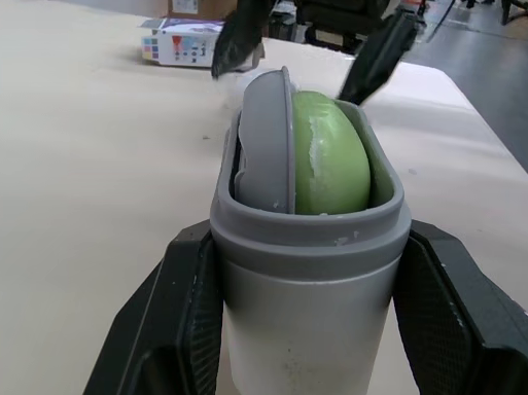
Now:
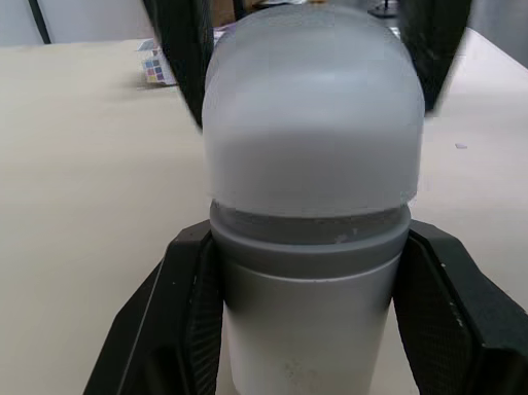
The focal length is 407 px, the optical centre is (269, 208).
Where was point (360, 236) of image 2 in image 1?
moved
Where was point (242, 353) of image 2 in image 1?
on the gripper
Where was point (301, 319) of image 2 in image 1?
moved
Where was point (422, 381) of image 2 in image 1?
on the gripper
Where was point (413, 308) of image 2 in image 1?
on the gripper
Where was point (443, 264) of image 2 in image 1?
on the gripper
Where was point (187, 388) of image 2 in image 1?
on the gripper
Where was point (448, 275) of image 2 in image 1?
on the gripper
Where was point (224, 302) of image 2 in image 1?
on the gripper
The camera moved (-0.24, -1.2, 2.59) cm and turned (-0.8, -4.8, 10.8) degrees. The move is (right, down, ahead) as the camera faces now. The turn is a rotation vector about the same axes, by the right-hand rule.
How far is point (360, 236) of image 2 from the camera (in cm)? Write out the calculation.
Match in image 1: it moved, so can't triangulate
Estimated depth ≈ 7.0 cm
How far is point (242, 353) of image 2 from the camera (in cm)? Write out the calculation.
Match in image 1: it moves with the camera, so can't triangulate
Estimated depth ≈ 9.2 cm
